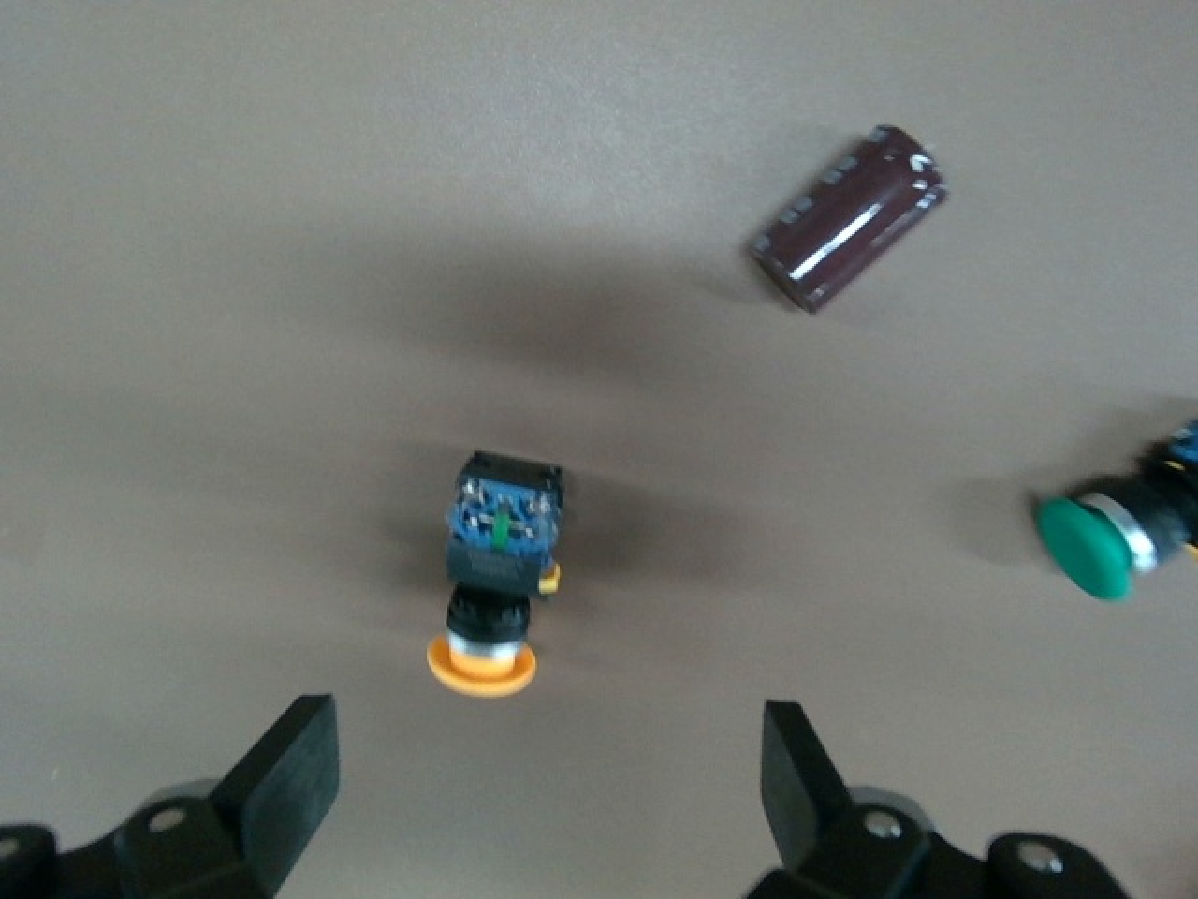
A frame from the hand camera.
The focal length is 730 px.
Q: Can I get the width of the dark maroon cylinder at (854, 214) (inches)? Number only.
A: 1.2
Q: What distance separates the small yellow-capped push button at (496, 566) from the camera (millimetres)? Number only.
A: 240
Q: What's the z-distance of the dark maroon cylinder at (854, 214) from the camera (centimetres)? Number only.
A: 20.8
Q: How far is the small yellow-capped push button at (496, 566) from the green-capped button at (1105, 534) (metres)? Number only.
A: 0.202
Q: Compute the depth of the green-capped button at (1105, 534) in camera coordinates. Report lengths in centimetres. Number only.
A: 23.8
